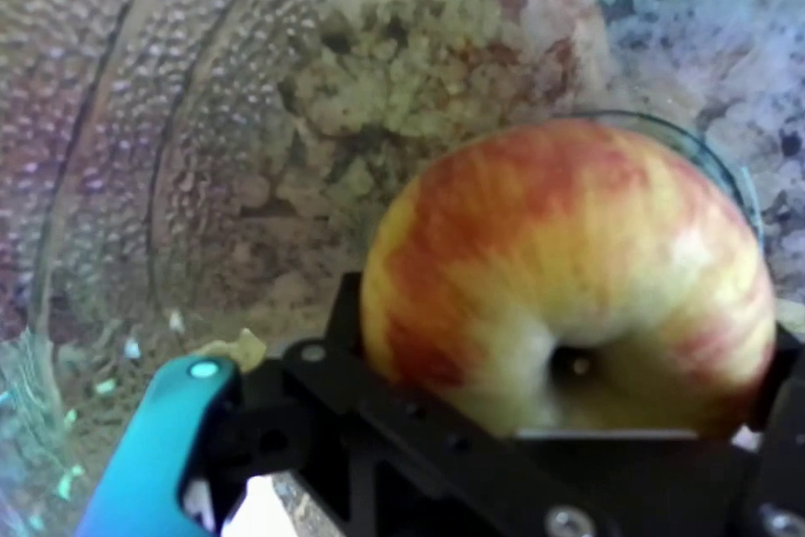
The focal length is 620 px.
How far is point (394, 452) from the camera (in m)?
0.087
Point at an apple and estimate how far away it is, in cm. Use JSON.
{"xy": [569, 307], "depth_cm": 10.6}
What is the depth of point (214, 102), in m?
0.176
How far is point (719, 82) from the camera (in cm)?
17.3
